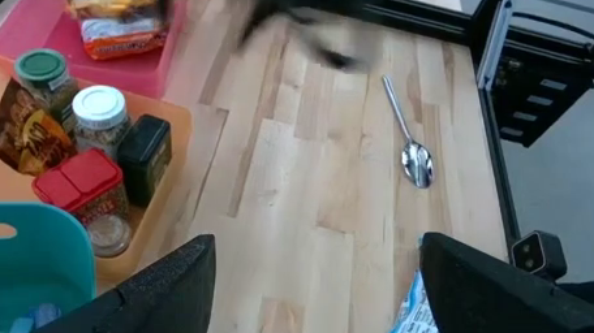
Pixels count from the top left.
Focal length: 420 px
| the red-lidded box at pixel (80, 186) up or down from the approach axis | down |
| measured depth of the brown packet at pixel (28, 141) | 0.38 m |
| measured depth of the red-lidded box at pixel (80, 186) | 0.36 m |
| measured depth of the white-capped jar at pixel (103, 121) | 0.37 m |
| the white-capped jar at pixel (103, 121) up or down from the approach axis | down |
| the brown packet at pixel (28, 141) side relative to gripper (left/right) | left |
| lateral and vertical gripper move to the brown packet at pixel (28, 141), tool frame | 0.24 m to the left, then 0.04 m down |
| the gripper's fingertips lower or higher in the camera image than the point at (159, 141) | lower |
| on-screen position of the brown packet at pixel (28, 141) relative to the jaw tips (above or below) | above |
